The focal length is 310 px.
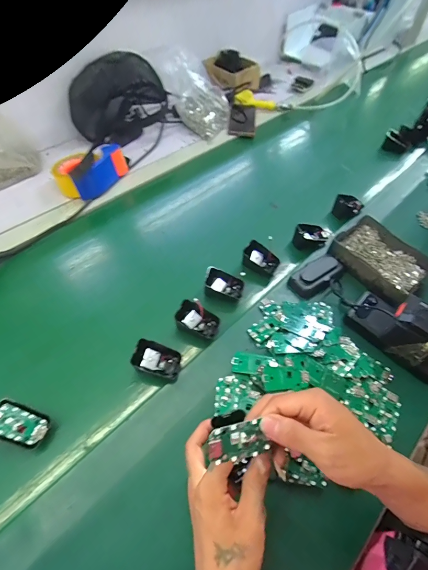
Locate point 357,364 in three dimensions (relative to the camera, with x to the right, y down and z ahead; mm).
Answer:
(213, 117, 453)

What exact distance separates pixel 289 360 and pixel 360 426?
166 mm

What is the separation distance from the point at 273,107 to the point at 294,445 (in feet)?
3.343

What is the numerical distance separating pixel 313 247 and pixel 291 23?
1092 mm

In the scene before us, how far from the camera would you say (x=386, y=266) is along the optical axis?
569mm

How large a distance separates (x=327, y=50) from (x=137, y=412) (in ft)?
4.604

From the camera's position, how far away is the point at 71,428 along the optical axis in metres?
0.713

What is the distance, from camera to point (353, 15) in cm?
117.4

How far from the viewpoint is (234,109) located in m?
1.029

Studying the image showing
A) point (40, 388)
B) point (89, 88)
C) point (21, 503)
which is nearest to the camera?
point (21, 503)

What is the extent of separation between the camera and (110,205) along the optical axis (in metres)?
0.741

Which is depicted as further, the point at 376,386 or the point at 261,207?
the point at 261,207

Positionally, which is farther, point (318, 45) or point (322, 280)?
point (318, 45)

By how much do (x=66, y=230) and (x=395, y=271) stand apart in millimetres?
688

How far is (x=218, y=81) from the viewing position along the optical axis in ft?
3.243

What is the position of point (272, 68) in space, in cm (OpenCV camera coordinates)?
(24.3, -89.7, 126.4)

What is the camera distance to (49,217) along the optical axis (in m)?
0.647

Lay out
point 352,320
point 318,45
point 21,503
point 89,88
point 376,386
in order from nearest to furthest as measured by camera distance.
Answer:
point 21,503 → point 376,386 → point 352,320 → point 89,88 → point 318,45

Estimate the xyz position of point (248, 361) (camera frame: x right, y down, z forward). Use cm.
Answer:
(5.1, 11.4, 45.4)

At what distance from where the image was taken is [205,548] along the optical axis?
0.835ft

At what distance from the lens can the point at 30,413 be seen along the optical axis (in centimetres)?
39.3

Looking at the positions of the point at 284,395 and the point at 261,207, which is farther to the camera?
the point at 261,207

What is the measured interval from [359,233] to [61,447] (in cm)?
80.3
